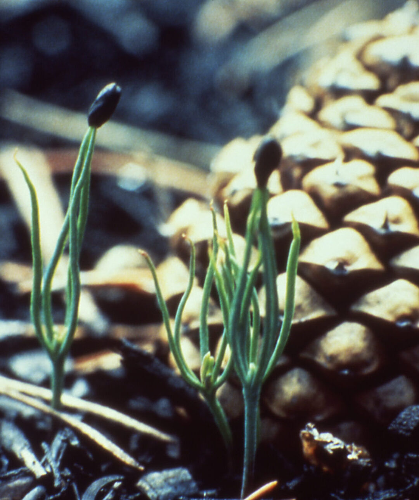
Looking through the camera, the green pine seedling seen at 75,241 is about 0.082 meters away.
Out of the point at 302,385 and the dark seed husk seen at 267,160, closest to the camera is the dark seed husk seen at 267,160.
In this image, the depth of the point at 371,201 is roughly 0.096 meters.
